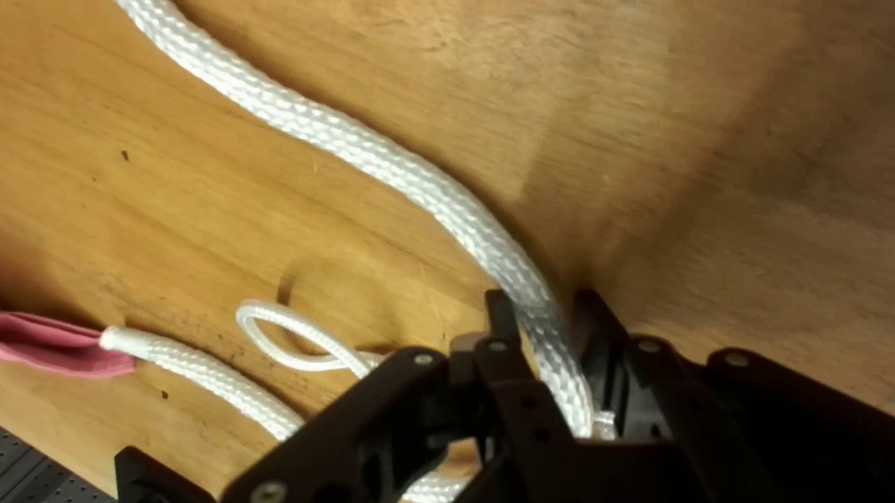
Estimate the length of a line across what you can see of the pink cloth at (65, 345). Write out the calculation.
Real size ~ 2.6 cm
Edges: (59, 372), (71, 324)
Apparent size = sqrt((71 - 59)**2 + (372 - 324)**2) = 49 px
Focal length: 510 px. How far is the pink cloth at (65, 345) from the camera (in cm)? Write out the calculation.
Distance from the camera = focal length * real size / apparent size = 510 * 2.6 / 49 = 27.1 cm
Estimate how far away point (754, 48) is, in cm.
12.6
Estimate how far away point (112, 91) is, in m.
0.209
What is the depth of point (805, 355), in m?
0.154
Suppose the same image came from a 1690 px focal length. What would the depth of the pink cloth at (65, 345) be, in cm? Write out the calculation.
Distance from the camera = focal length * real size / apparent size = 1690 * 2.6 / 49 = 89.7 cm
